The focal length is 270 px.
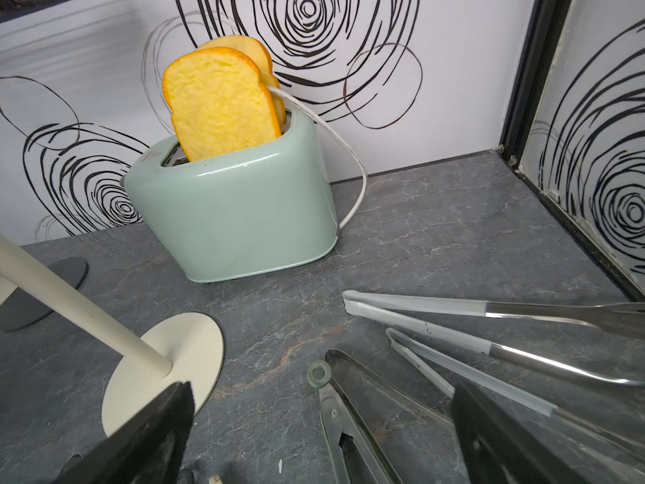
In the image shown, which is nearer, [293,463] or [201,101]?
[293,463]

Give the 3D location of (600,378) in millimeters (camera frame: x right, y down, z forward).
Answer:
(211, 96, 205)

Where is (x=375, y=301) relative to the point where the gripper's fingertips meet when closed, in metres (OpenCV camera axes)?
(0.058, 0.011, 0.203)

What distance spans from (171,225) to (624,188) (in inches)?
20.40

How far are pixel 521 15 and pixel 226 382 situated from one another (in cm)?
57.7

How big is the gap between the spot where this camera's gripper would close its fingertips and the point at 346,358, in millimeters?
189

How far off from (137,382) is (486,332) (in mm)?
382

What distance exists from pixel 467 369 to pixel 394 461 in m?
0.09

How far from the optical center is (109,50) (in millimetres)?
399

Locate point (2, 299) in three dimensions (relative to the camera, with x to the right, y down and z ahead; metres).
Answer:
(-0.557, 0.093, 0.470)

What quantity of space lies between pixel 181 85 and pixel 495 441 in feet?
1.08

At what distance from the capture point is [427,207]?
1.323 ft

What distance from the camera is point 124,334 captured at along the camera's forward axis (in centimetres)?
25.9

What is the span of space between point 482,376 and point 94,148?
0.67 meters

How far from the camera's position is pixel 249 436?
9.90 inches

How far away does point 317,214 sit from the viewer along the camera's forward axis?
0.32 meters

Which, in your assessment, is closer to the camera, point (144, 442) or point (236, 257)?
point (144, 442)

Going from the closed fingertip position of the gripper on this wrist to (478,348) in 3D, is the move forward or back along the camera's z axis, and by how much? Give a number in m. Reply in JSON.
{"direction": "forward", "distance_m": 0.148}

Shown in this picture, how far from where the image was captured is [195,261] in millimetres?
344

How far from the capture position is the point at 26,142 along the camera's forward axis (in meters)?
0.49

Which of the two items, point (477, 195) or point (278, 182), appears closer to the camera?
point (278, 182)

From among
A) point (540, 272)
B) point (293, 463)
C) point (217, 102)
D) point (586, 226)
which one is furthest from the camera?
point (586, 226)

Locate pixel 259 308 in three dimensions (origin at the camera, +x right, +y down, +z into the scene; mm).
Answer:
(-80, 79, 345)

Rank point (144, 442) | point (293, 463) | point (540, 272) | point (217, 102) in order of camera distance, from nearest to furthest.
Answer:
point (144, 442)
point (293, 463)
point (217, 102)
point (540, 272)

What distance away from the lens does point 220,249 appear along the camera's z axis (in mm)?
332

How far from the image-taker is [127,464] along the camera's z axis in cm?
6.5

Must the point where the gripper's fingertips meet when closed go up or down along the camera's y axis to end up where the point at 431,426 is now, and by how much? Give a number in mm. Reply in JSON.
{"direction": "down", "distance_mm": 94}
